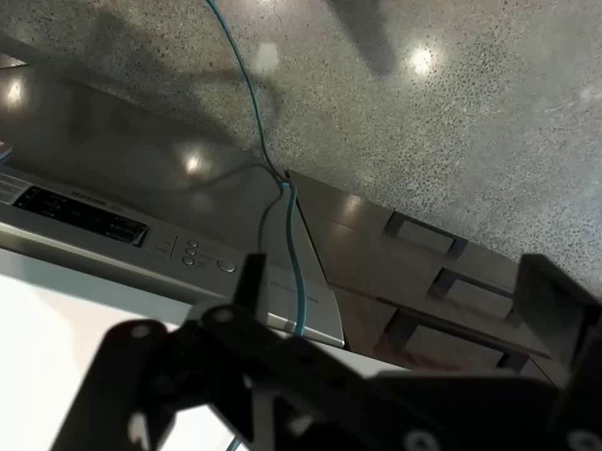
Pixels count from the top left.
Query: Looking at this photo, what's the depth of the point at (463, 24)? Round it.
Result: The distance between the lens and the point at (463, 24) is 116 centimeters.
Query: Camera distance of the point at (494, 244)? Round it.
Result: The distance from the camera to the point at (494, 244) is 144 centimeters.
Query: Estimate the distance between the camera and the point at (266, 69). Round it.
Result: The distance between the lens and the point at (266, 69) is 114 centimeters.
Query: Which is farther out, the point at (237, 212) or the point at (209, 90)?
Result: Of the point at (237, 212) and the point at (209, 90), the one farther from the camera is the point at (209, 90).
